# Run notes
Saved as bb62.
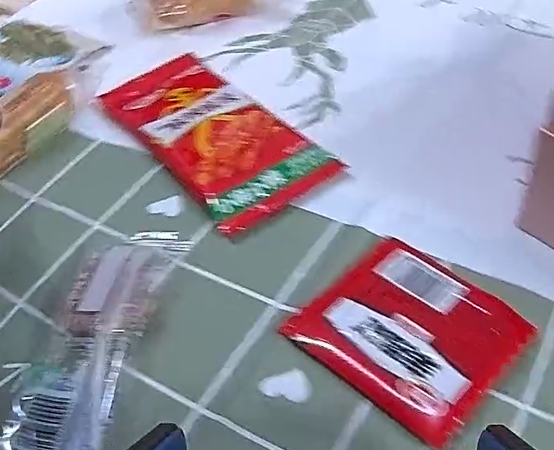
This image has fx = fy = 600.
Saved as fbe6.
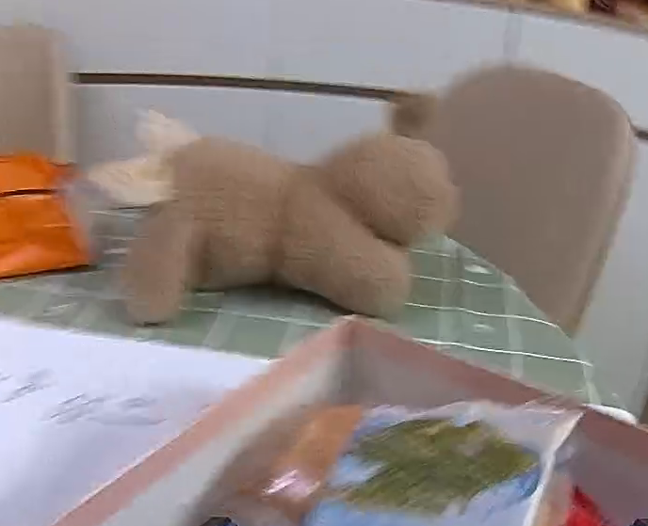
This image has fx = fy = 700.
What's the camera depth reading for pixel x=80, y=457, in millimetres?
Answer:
Pixel x=80, y=457 sits 330mm from the camera.
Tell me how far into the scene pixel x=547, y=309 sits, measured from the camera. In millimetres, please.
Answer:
The distance from the camera to pixel x=547, y=309 comes out to 767mm.
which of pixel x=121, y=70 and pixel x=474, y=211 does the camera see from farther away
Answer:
Of pixel x=121, y=70 and pixel x=474, y=211, the more remote from the camera is pixel x=121, y=70.
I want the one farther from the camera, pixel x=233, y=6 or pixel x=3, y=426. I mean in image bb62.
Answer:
Between pixel x=233, y=6 and pixel x=3, y=426, the one lying at greater depth is pixel x=233, y=6.
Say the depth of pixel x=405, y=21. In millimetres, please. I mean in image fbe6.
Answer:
From where the picture was taken, pixel x=405, y=21 is about 1193mm away.
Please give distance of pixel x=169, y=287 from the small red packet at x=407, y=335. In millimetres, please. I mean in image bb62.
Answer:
The small red packet at x=407, y=335 lies at a distance from pixel x=169, y=287 of about 93mm.
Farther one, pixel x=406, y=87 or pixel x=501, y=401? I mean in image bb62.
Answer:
Measured from the camera, the farther of pixel x=406, y=87 and pixel x=501, y=401 is pixel x=406, y=87.
